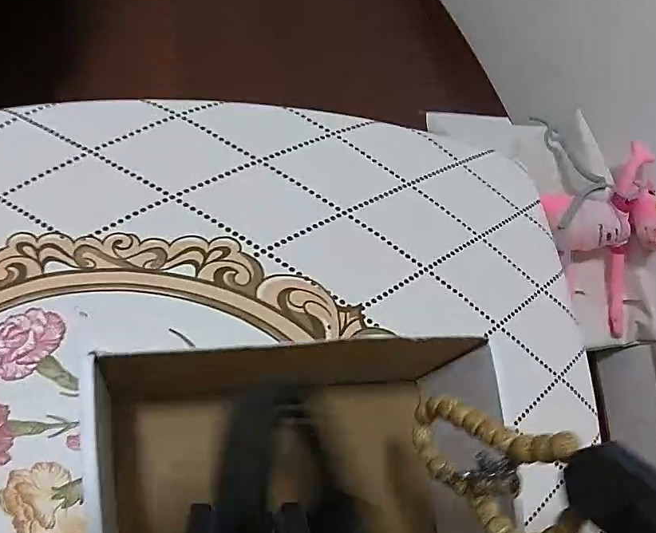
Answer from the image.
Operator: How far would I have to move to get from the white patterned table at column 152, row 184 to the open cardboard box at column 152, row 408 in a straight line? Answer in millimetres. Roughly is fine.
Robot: Roughly 137 millimeters
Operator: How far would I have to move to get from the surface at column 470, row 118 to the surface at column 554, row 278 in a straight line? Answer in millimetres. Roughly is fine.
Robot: Roughly 525 millimeters
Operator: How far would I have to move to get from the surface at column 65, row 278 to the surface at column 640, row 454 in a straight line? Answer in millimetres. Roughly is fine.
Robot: Roughly 928 millimeters
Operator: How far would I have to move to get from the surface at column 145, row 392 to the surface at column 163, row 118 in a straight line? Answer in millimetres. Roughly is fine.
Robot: Roughly 190 millimeters
